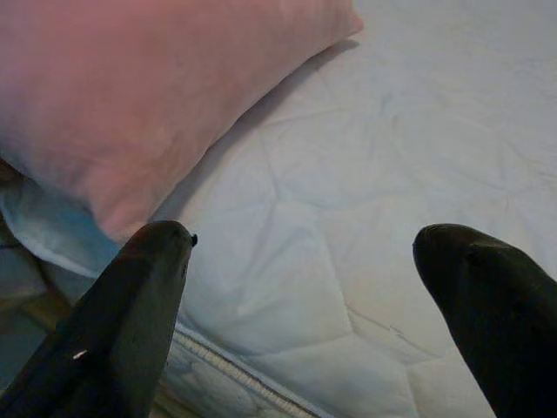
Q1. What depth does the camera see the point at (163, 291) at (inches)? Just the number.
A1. 3

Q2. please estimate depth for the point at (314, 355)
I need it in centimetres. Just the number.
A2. 22

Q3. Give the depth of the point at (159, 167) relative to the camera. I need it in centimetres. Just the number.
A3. 23

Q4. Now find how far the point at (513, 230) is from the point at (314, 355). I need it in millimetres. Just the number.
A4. 166

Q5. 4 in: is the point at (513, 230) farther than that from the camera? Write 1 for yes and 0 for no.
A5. 1

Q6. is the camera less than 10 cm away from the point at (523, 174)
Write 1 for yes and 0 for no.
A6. 0

